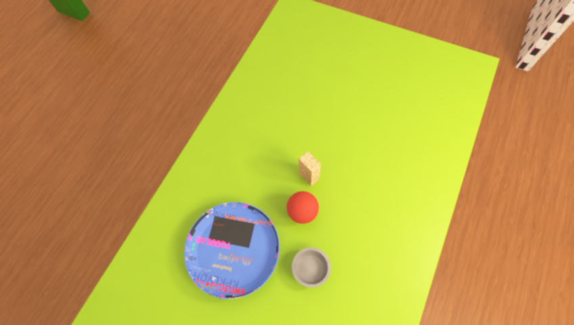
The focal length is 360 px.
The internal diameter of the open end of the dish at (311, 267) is 2 in.
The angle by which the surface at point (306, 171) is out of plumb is 1°.
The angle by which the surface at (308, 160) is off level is 0°.
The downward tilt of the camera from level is 66°.
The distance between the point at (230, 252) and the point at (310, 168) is 8 in.
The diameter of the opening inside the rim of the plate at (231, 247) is 6 in.
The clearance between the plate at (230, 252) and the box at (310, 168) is 4 in.
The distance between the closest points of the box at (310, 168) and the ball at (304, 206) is 1 in.
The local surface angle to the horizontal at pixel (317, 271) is 0°.
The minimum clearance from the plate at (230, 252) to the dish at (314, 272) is 1 in.
